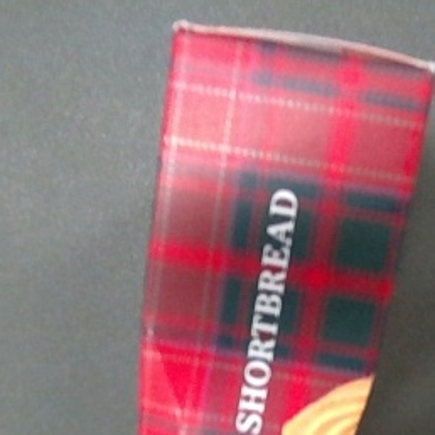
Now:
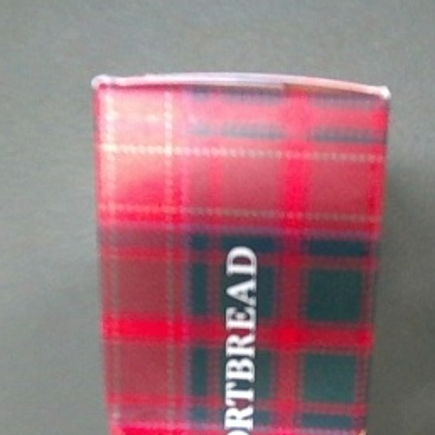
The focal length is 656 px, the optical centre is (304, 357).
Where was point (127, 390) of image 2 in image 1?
moved
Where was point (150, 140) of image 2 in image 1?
moved
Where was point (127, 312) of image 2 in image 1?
moved
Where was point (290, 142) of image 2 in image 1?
moved
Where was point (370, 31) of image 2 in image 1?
out of view
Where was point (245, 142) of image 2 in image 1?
moved
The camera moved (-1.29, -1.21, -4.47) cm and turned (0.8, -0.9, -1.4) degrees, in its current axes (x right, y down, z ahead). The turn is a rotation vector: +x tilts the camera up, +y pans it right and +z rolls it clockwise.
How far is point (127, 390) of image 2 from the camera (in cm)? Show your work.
Same point in image 1: it moved, so can't triangulate
Estimated depth ≈ 9.2 cm
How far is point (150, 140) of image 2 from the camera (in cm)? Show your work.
Same point in image 1: it moved, so can't triangulate
Estimated depth ≈ 8.5 cm
